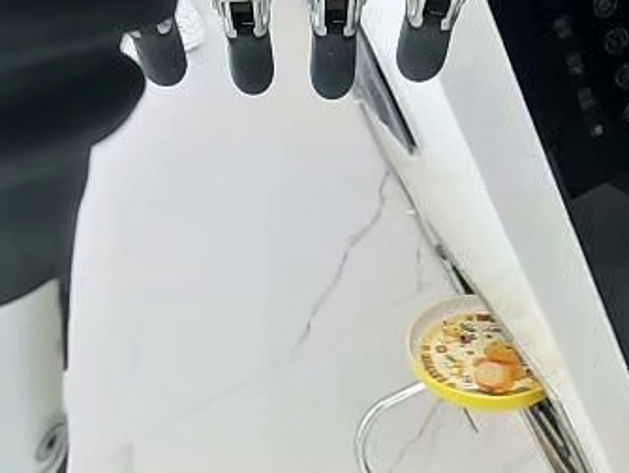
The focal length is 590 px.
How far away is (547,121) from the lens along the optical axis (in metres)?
0.395

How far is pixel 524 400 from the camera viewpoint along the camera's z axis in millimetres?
687

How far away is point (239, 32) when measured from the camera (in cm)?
16.6

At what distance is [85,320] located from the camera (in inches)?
40.61

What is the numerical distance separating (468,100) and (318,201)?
0.640 meters

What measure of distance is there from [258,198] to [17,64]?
0.921 metres

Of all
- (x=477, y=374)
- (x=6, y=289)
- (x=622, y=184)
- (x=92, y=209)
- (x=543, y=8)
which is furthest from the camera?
(x=92, y=209)

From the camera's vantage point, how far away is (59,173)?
0.195 feet

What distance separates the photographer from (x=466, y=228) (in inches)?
21.52

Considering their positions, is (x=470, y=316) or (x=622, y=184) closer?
(x=622, y=184)

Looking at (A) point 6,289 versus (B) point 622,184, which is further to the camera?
(B) point 622,184

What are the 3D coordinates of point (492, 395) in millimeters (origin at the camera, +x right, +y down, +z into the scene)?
(199, 176, 692)

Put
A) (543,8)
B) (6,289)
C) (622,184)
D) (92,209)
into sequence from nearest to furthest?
1. (6,289)
2. (543,8)
3. (622,184)
4. (92,209)

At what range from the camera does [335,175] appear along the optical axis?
0.962m

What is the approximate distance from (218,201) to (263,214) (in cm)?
7.8

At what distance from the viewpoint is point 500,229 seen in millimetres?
397

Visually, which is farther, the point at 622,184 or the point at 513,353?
the point at 513,353

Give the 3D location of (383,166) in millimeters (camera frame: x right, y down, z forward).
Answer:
(113, -116, 964)

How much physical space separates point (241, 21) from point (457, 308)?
0.709 m

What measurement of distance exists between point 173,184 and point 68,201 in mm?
898

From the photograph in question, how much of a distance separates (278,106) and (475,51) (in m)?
0.586

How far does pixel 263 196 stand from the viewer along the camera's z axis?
0.965 metres

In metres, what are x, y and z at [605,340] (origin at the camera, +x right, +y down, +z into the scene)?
(0.209, 0.074, 0.443)
